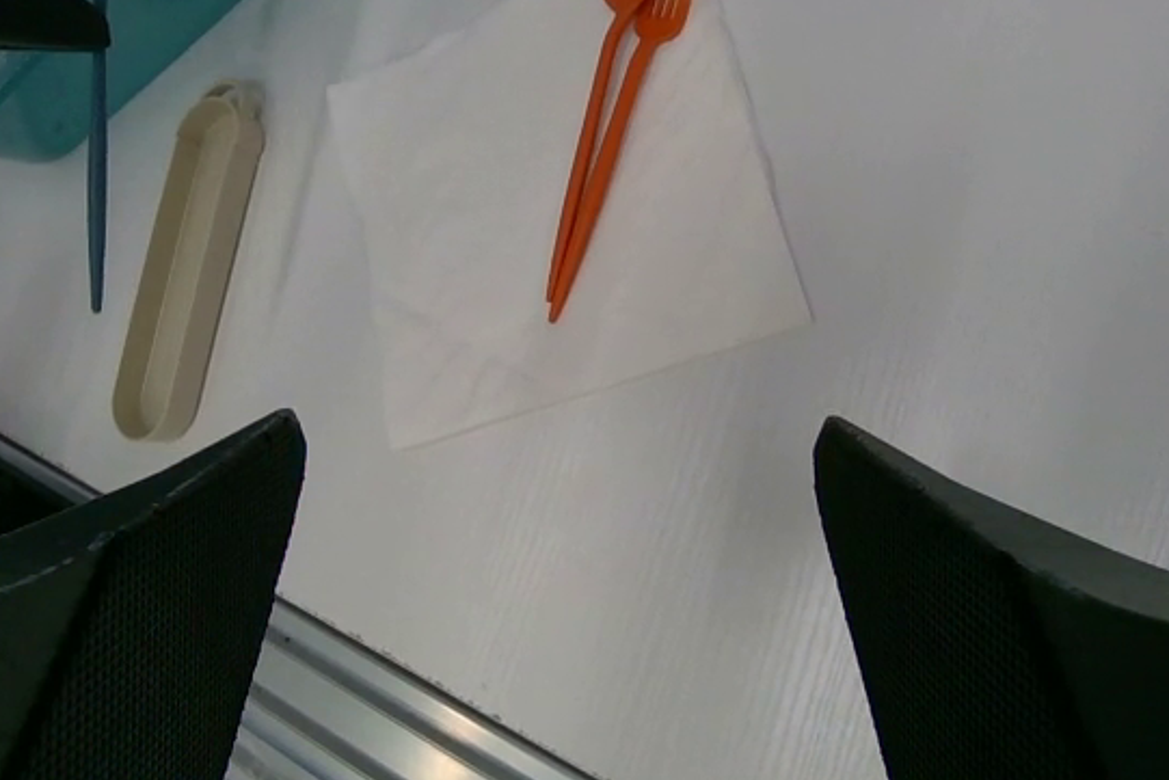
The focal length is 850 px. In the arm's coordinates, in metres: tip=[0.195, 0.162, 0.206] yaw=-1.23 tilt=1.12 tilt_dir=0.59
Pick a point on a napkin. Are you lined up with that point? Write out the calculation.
Napkin: at (504, 240)
Spot straight below the gripper: (794, 458)
Gap right in the image ≈ -0.127 m
Gap up in the image ≈ 0.100 m
Image right, in the arm's axes = (cos(yaw), sin(yaw)) = (cos(-1.23), sin(-1.23)) = (0.334, -0.942)
Image up, in the arm's axes = (-sin(yaw), cos(yaw)) = (0.942, 0.334)
Move = gap right × image right + gap up × image up = -0.127 × (0.334, -0.942) + 0.100 × (0.942, 0.334) = (0.052, 0.153) m
Goal = tip + move = (0.195, 0.162) + (0.052, 0.153) = (0.247, 0.315) m
Distance to move = √(0.052² + 0.153²) = 0.162 m
Lined up (within 0.02 m)? 0.162 ≥ 0.02, so no
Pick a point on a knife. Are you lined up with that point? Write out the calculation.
Knife: at (100, 68)
Spot straight below the gripper: (794, 458)
Gap right in the image ≈ -0.299 m
Gap up in the image ≈ 0.185 m
Image right, in the arm's axes = (cos(yaw), sin(yaw)) = (cos(-1.23), sin(-1.23)) = (0.334, -0.942)
Image up, in the arm's axes = (-sin(yaw), cos(yaw)) = (0.942, 0.334)
Move = gap right × image right + gap up × image up = -0.299 × (0.334, -0.942) + 0.185 × (0.942, 0.334) = (0.074, 0.343) m
Goal = tip + move = (0.195, 0.162) + (0.074, 0.343) = (0.269, 0.505) m
Distance to move = √(0.074² + 0.343²) = 0.351 m
Lined up (within 0.02 m)? 0.351 ≥ 0.02, so no
